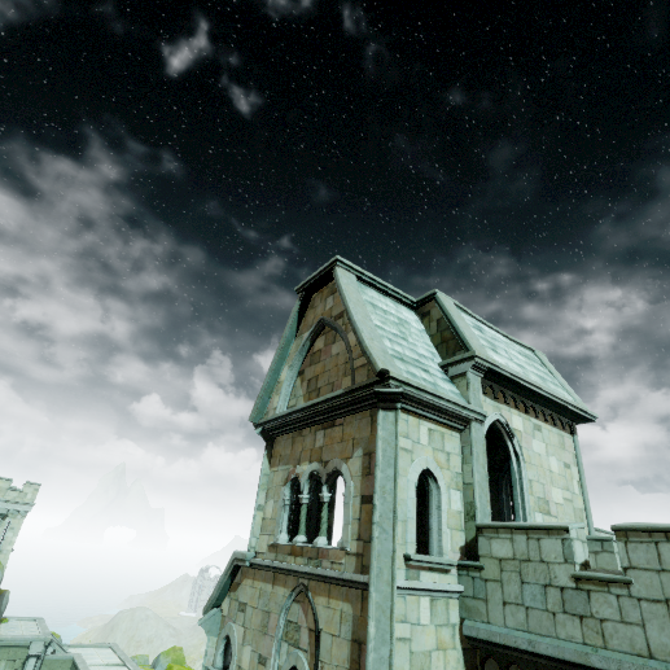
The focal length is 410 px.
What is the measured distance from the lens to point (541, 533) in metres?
8.24

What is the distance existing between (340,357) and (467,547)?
581 centimetres

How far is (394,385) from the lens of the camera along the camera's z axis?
31.2 ft

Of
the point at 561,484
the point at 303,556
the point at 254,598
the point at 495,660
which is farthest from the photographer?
the point at 561,484

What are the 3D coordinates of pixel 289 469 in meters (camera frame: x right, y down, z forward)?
(-1.35, 4.08, 12.25)

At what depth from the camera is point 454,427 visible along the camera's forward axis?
10873mm

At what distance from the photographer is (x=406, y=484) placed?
930 cm

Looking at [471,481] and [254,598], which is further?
[254,598]

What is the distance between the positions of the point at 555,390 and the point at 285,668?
1143 cm

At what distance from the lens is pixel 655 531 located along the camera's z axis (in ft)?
22.5

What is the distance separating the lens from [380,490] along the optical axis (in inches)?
348

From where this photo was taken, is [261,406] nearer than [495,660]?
No

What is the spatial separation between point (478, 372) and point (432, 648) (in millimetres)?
6633

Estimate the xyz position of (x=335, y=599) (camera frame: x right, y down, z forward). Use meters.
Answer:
(0.00, 5.80, 8.90)

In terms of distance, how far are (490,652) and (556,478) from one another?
21.5 ft

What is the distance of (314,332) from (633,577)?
31.5ft

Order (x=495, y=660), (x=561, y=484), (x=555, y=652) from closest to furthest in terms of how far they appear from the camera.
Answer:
1. (x=555, y=652)
2. (x=495, y=660)
3. (x=561, y=484)

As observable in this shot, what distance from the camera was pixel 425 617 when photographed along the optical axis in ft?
27.5

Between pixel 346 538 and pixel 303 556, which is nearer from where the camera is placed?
pixel 346 538

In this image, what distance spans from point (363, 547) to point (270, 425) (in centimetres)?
571

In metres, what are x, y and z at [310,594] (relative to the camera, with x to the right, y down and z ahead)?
(-0.58, 6.11, 9.55)

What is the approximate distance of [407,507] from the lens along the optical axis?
29.8ft

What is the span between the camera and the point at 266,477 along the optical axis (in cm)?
1314
